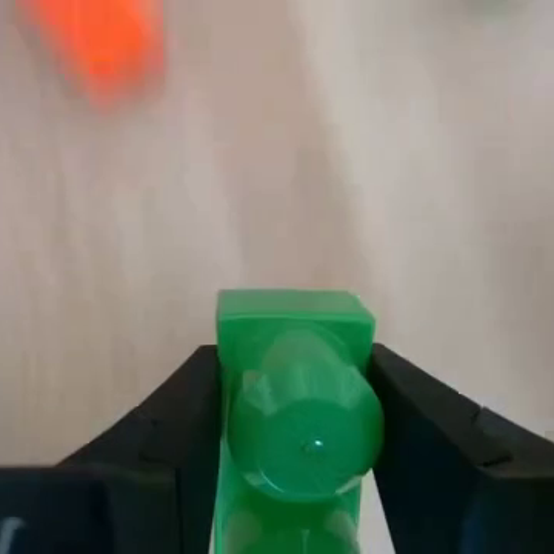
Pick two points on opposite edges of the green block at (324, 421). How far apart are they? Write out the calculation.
Actual size ~ 2.7 cm
Edge pixels: (223, 421), (384, 422)
Apparent size = sqrt((384 - 223)**2 + (422 - 421)**2) = 161 px
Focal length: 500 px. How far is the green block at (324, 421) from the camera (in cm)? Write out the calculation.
Depth = focal length * actual size / apparent size = 500 * 2.7 / 161 = 8.4 cm
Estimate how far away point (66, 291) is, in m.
0.189
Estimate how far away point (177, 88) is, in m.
0.201
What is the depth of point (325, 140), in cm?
20.6
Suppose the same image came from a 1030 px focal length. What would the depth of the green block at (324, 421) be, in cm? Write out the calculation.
Depth = focal length * actual size / apparent size = 1030 * 2.7 / 161 = 17.3 cm
